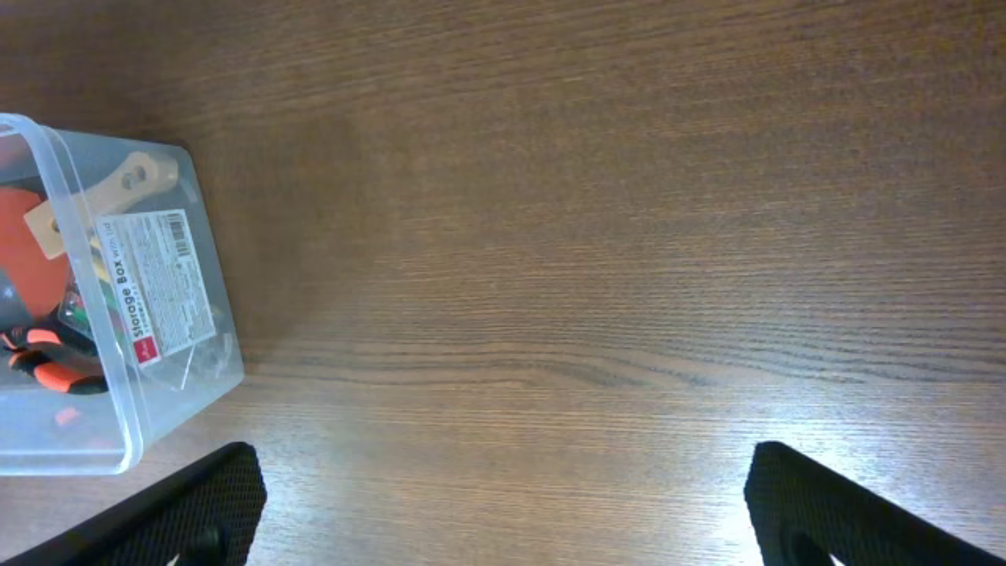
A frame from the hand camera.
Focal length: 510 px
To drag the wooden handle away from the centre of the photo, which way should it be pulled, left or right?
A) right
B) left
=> B) left
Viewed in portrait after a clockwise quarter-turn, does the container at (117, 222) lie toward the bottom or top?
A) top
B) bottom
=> A) top
